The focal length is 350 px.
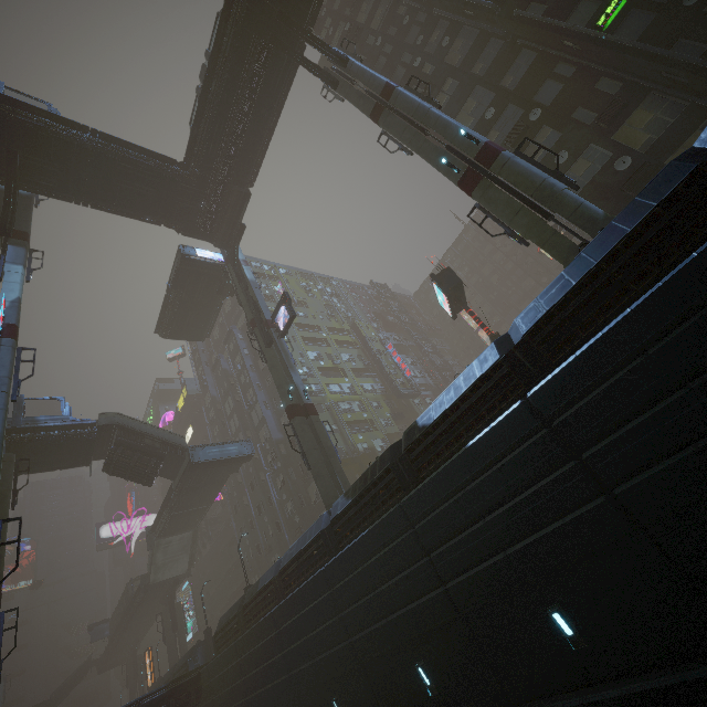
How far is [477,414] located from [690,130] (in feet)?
55.8

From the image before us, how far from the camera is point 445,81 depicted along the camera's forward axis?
955 inches

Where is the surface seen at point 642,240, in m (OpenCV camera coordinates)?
(6.73, -2.64, 8.23)

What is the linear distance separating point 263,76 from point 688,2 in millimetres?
23697

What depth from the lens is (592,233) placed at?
1237 centimetres

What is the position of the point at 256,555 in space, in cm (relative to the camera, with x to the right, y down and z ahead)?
(-1133, 2363, 4144)

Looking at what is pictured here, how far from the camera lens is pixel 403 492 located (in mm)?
13109

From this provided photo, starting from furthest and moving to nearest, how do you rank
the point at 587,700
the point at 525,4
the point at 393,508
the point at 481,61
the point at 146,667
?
the point at 146,667 → the point at 481,61 → the point at 525,4 → the point at 393,508 → the point at 587,700

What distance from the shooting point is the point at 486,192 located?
15.5m

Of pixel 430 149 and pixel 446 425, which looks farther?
pixel 430 149

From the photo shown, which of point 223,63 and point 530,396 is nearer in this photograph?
point 530,396

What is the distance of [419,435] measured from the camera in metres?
12.8

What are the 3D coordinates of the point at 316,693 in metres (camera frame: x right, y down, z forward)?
(-1.68, 15.41, 16.03)

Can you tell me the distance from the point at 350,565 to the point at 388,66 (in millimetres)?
34849

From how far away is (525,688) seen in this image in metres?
9.41

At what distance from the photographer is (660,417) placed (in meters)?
7.49

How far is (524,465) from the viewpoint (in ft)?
31.2

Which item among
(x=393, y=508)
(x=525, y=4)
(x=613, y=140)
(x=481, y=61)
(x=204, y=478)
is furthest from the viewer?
(x=204, y=478)

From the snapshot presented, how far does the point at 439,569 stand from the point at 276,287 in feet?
170

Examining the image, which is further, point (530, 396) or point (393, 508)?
point (393, 508)

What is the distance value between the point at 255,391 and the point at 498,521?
121 ft

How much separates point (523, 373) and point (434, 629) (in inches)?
348

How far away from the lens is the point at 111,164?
2581 centimetres
